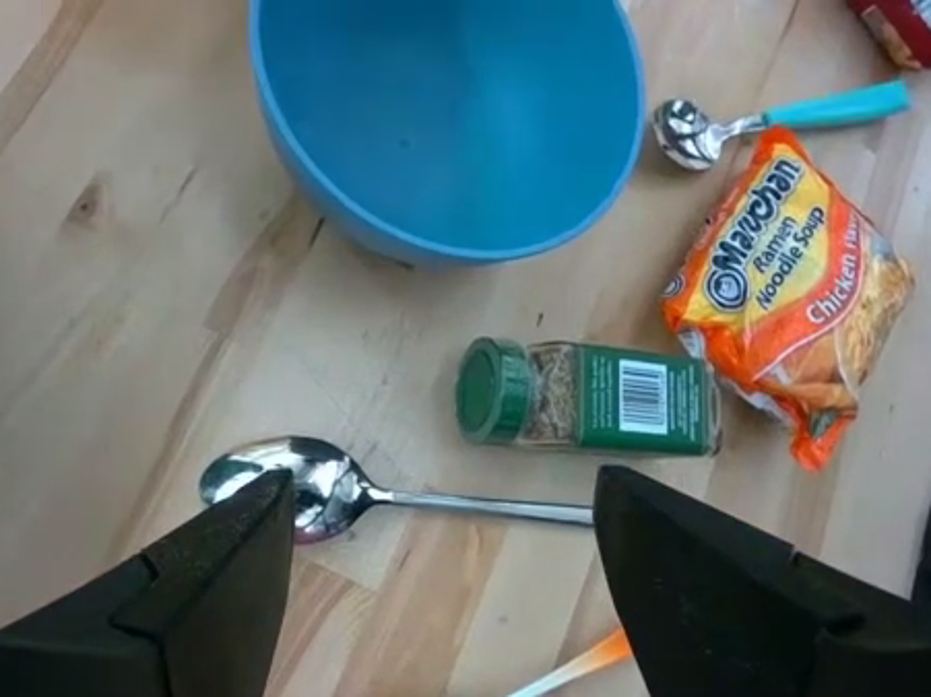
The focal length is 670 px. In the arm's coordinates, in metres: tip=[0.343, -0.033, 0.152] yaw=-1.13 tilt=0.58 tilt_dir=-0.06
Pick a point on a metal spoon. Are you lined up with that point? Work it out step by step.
Metal spoon: pixel (337, 493)
Where the gripper would land: (291, 486)
Error right in the image ~ 0.017 m
Error up in the image ~ -0.004 m
Image right, in the arm's axes = (cos(yaw), sin(yaw)) = (cos(-1.13), sin(-1.13)) = (0.427, -0.904)
Image up, in the arm's axes = (-sin(yaw), cos(yaw)) = (0.904, 0.427)
Move = error right * image right + error up * image up = 0.017 * (0.427, -0.904) + (-0.004) * (0.904, 0.427) = (0.004, -0.017) m
Goal = tip + move = (0.343, -0.033) + (0.004, -0.017) = (0.347, -0.050) m
Length of the move = sqrt(0.004**2 + (-0.017)**2) = 0.017 m
Lined up (within 0.02 m)? 0.017 < 0.02, so yes
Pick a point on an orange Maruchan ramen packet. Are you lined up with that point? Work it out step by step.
Orange Maruchan ramen packet: pixel (787, 291)
Where the gripper would land: (291, 486)
Error right in the image ~ 0.223 m
Error up in the image ~ 0.087 m
Image right, in the arm's axes = (cos(yaw), sin(yaw)) = (cos(-1.13), sin(-1.13)) = (0.427, -0.904)
Image up, in the arm's axes = (-sin(yaw), cos(yaw)) = (0.904, 0.427)
Move = error right * image right + error up * image up = 0.223 * (0.427, -0.904) + 0.087 * (0.904, 0.427) = (0.174, -0.164) m
Goal = tip + move = (0.343, -0.033) + (0.174, -0.164) = (0.517, -0.197) m
Length of the move = sqrt(0.174**2 + (-0.164)**2) = 0.239 m
Lined up (within 0.02 m)? 0.239 >= 0.02, so no
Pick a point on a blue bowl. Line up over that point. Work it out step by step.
Blue bowl: pixel (453, 106)
Where the gripper would land: (291, 486)
Error right in the image ~ 0.069 m
Error up in the image ~ 0.169 m
Image right, in the arm's axes = (cos(yaw), sin(yaw)) = (cos(-1.13), sin(-1.13)) = (0.427, -0.904)
Image up, in the arm's axes = (-sin(yaw), cos(yaw)) = (0.904, 0.427)
Move = error right * image right + error up * image up = 0.069 * (0.427, -0.904) + 0.169 * (0.904, 0.427) = (0.182, 0.010) m
Goal = tip + move = (0.343, -0.033) + (0.182, 0.010) = (0.525, -0.023) m
Length of the move = sqrt(0.182**2 + 0.010**2) = 0.182 m
Already lined up (within 0.02 m)? 0.182 >= 0.02, so no
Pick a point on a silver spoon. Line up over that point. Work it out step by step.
Silver spoon: pixel (692, 137)
Where the gripper would land: (291, 486)
Error right in the image ~ 0.196 m
Error up in the image ~ 0.173 m
Image right, in the arm's axes = (cos(yaw), sin(yaw)) = (cos(-1.13), sin(-1.13)) = (0.427, -0.904)
Image up, in the arm's axes = (-sin(yaw), cos(yaw)) = (0.904, 0.427)
Move = error right * image right + error up * image up = 0.196 * (0.427, -0.904) + 0.173 * (0.904, 0.427) = (0.240, -0.103) m
Goal = tip + move = (0.343, -0.033) + (0.240, -0.103) = (0.583, -0.136) m
Length of the move = sqrt(0.240**2 + (-0.103)**2) = 0.261 m
Already lined up (within 0.02 m)? 0.261 >= 0.02, so no
